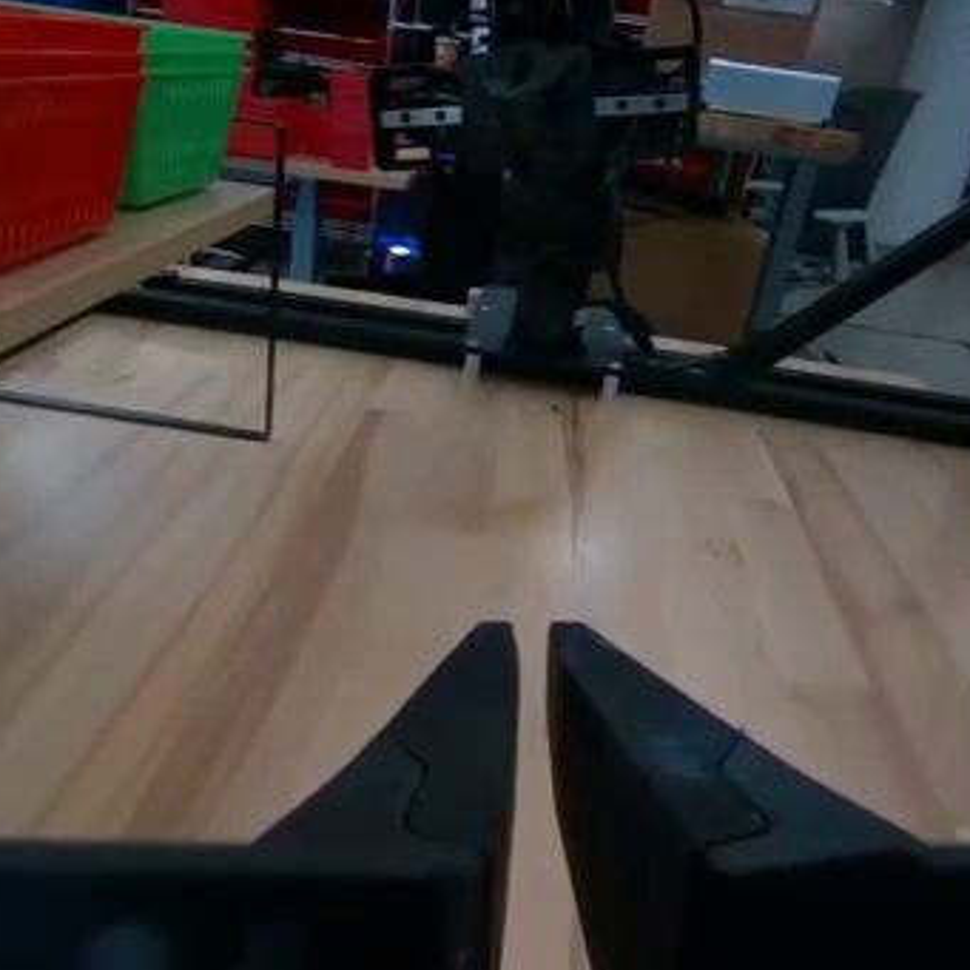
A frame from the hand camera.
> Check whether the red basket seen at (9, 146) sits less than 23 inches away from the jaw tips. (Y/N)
Y.
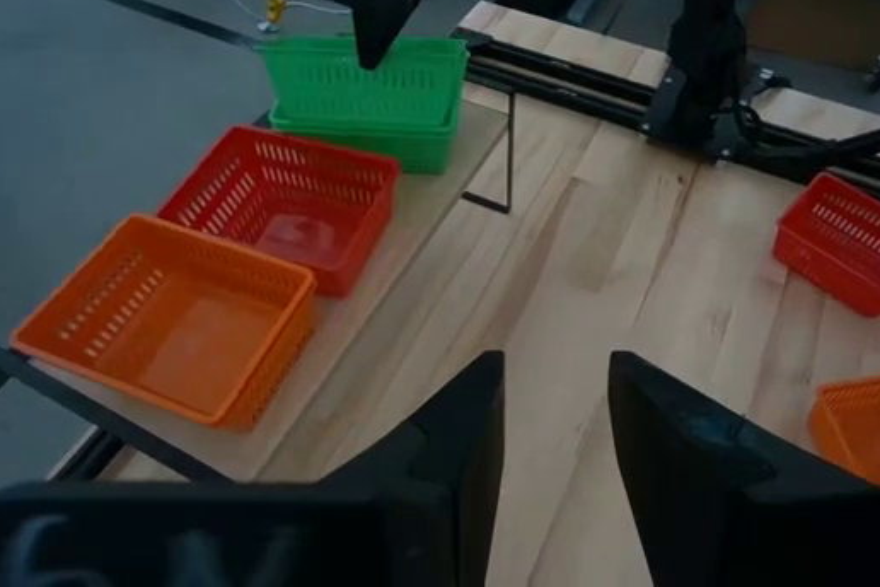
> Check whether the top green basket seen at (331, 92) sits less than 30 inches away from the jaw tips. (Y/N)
Y.
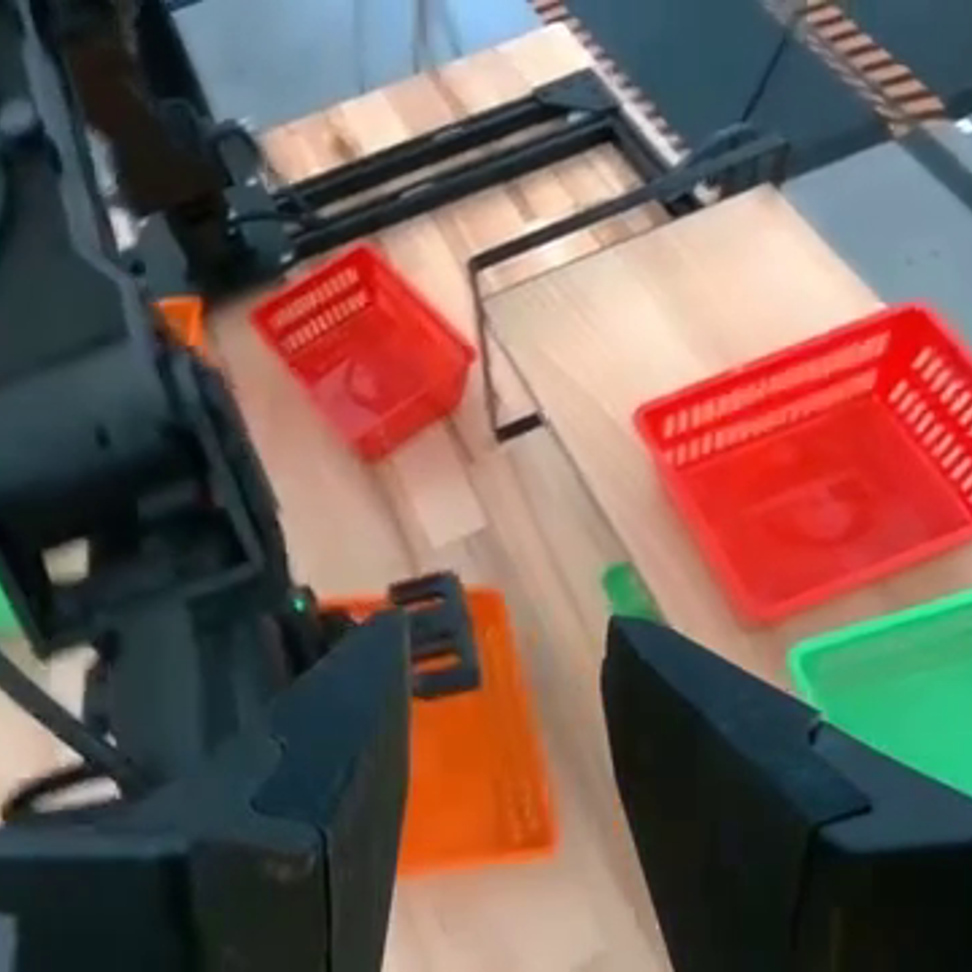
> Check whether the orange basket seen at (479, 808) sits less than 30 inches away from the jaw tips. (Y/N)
Y.
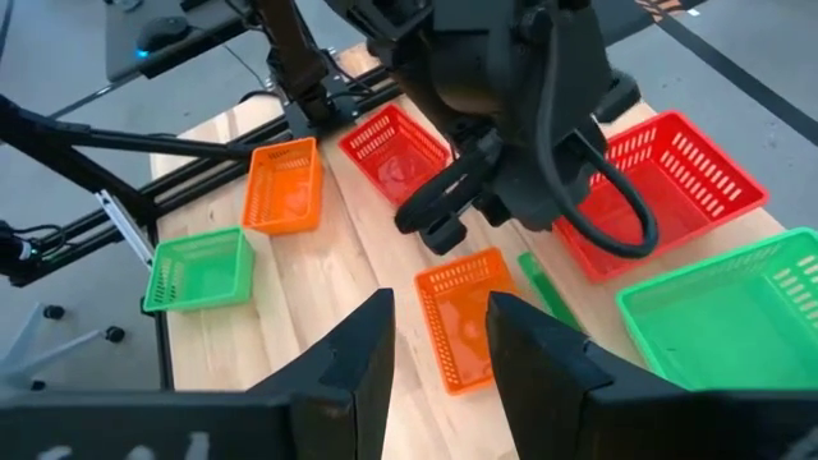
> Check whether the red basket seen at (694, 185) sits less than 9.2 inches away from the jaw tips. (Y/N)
N.
